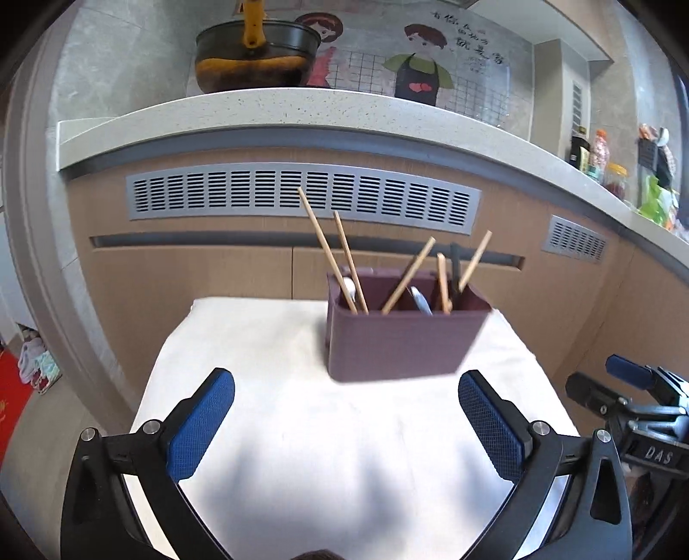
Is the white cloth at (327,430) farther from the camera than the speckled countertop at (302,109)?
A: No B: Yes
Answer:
A
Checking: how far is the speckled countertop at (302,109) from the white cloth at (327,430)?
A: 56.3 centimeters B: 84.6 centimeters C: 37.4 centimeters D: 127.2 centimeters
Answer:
C
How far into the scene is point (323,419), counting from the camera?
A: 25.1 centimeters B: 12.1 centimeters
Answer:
A
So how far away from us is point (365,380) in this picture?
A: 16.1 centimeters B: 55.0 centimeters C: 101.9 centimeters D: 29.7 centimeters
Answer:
D
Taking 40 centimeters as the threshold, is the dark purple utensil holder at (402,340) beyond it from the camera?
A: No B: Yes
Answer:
A
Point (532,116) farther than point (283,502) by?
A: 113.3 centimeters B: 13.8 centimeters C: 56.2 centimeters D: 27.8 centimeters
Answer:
C
